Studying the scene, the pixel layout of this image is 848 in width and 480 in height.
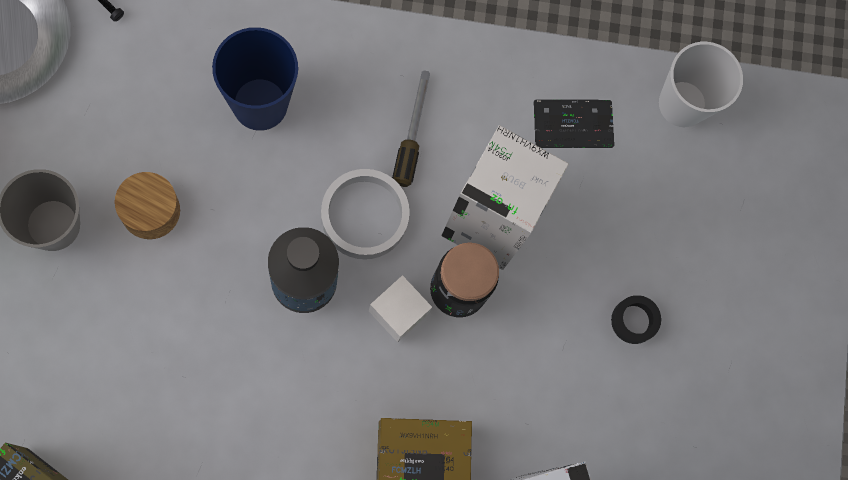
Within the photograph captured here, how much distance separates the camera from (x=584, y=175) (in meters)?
1.393

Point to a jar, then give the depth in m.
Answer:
(464, 279), 1.247 m

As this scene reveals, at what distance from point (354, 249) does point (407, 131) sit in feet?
0.484

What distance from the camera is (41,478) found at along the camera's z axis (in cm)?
118.7

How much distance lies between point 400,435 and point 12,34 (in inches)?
23.11

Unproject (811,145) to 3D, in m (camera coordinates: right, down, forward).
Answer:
(0.424, -0.103, 1.421)

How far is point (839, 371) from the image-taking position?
1.371 metres

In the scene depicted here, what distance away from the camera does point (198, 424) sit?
4.280 feet

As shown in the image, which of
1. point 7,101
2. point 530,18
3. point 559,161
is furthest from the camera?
point 530,18

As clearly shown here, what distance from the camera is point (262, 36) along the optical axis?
1288mm

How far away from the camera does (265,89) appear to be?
4.525 ft

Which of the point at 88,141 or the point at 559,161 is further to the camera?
the point at 88,141

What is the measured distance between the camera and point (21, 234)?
1.295 metres

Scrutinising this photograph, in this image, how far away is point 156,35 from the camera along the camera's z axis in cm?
138.6

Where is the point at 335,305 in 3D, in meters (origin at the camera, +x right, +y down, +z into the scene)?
(-0.091, 0.068, 1.341)

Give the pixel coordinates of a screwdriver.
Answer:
(410, 143)

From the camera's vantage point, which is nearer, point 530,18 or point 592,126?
point 592,126

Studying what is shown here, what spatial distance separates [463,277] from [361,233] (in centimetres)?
15.8

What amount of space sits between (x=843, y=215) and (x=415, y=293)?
0.480 meters
